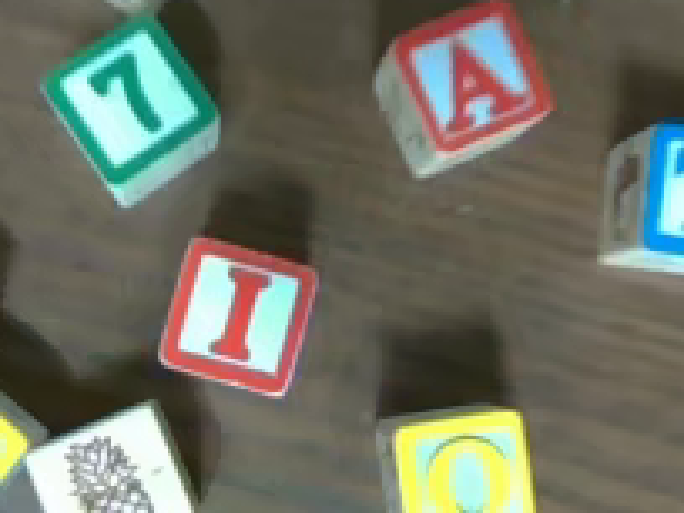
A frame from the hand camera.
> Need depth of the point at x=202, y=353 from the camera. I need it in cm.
24.1 cm.
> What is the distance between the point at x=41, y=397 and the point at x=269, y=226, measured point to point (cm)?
7.1 cm.
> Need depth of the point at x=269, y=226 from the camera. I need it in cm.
27.5 cm.
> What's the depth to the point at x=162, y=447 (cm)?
23.7 cm.
